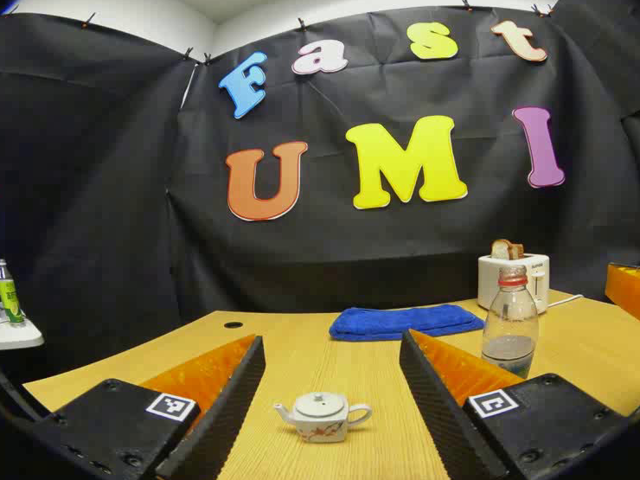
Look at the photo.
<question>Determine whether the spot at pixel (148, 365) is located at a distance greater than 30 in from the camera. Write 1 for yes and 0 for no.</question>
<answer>0</answer>
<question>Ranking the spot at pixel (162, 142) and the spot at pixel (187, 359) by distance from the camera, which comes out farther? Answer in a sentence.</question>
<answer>As for the spot at pixel (162, 142) and the spot at pixel (187, 359), the farther away is the spot at pixel (162, 142).</answer>
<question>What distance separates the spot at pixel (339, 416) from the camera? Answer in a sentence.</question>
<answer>The spot at pixel (339, 416) has a depth from the camera of 8.0 in.</answer>
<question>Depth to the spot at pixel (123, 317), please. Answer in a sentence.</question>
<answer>In this image, the depth of the spot at pixel (123, 317) is roughly 27.8 in.</answer>
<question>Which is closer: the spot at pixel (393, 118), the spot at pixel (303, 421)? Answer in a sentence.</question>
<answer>Of the spot at pixel (303, 421) and the spot at pixel (393, 118), the one nearer the lens is the spot at pixel (303, 421).</answer>
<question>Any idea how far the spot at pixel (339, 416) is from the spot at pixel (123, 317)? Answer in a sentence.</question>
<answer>A string stretched from the spot at pixel (339, 416) to the spot at pixel (123, 317) would measure 33.3 in.</answer>
